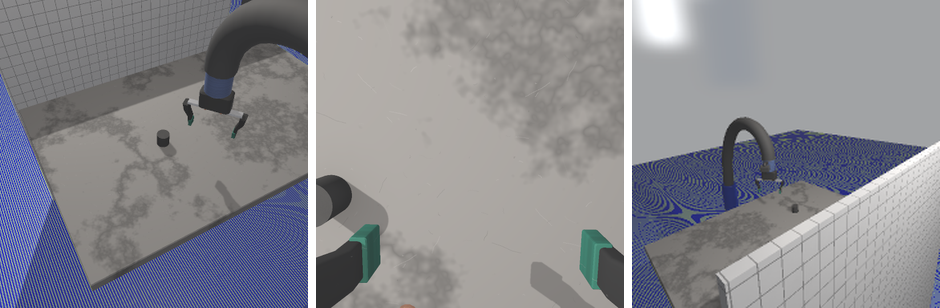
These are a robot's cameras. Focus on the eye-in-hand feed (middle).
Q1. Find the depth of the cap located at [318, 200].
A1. 200 mm.

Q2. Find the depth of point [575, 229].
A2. 232 mm.

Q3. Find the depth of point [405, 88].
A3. 222 mm.

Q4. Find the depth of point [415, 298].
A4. 241 mm.

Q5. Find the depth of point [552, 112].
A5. 222 mm.

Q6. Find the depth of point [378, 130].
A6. 226 mm.

